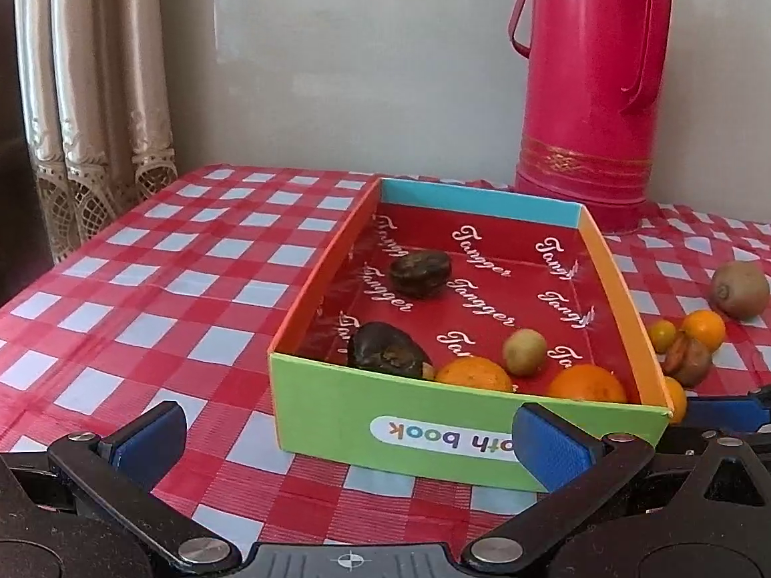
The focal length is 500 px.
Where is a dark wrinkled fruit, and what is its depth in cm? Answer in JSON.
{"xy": [416, 275], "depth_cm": 33.0}
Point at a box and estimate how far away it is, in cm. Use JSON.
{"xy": [531, 263], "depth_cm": 39.2}
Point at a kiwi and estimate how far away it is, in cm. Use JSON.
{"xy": [738, 284], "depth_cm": 30.6}
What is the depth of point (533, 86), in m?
0.456
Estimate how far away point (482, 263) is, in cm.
39.2
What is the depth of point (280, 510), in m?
0.196
